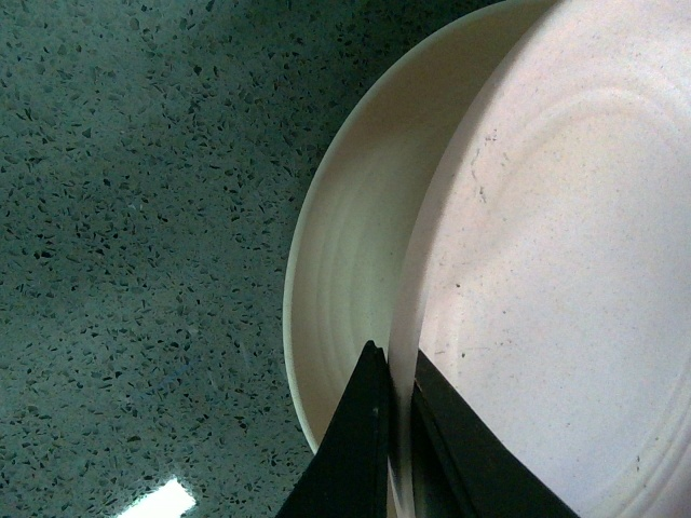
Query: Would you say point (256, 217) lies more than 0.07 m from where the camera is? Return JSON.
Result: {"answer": true}
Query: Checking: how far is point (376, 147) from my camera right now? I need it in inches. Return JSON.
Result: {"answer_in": 5.7}
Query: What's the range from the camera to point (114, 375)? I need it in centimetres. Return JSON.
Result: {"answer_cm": 14.8}
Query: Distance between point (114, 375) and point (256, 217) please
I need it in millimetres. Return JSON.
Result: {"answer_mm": 73}
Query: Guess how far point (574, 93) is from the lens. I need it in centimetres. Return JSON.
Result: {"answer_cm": 12.3}
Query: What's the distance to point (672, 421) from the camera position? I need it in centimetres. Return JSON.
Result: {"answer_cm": 17.2}
